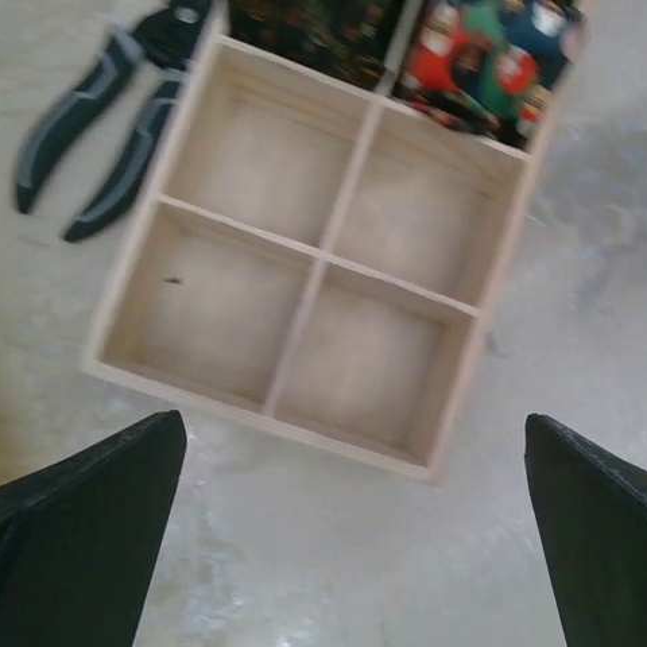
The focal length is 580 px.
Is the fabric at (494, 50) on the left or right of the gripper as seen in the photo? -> right
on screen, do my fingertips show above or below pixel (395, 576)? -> above
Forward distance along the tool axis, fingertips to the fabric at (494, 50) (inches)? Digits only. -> 6.7
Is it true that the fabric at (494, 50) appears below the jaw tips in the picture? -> no
